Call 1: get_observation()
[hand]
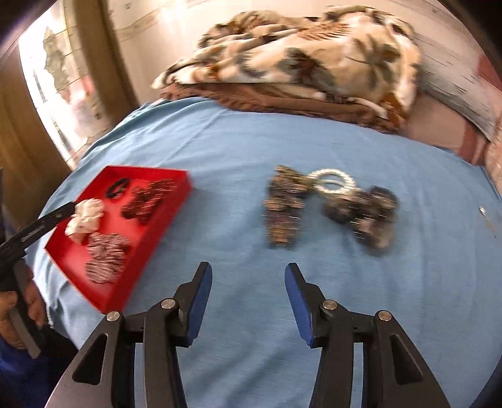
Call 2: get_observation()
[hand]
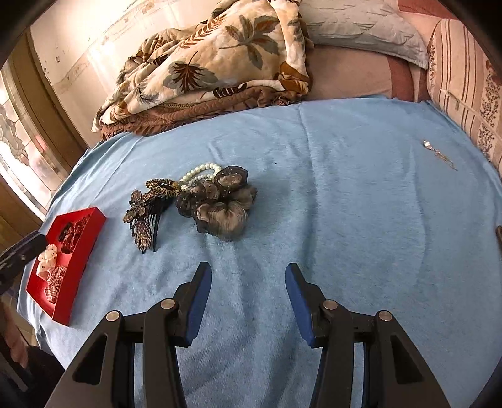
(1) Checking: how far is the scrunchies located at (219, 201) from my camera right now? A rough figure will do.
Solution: Maybe 0.21 metres.
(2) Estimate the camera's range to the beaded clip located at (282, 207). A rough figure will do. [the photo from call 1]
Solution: It's about 0.21 metres away.
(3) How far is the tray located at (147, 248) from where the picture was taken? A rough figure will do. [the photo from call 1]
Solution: Its depth is about 0.22 metres.
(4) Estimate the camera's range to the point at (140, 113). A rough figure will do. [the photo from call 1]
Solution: Estimated at 0.53 metres.
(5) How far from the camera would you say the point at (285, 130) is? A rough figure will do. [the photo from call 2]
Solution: The camera is 0.33 metres from the point at (285, 130).
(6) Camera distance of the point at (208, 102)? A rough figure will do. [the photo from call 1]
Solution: Looks like 0.51 metres.
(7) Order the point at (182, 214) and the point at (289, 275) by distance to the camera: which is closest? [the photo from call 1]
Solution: The point at (289, 275), by the look of it.
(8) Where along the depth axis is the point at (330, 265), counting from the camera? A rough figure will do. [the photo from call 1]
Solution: Around 0.20 metres.
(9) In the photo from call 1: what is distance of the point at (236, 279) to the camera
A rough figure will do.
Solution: Roughly 0.20 metres from the viewpoint.
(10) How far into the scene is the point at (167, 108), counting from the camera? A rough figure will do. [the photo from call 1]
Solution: Approximately 0.53 metres.
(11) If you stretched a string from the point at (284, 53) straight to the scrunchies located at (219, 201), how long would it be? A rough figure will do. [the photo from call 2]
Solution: Just about 0.40 metres.
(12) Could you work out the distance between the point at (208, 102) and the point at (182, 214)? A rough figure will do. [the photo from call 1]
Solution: Around 0.42 metres.
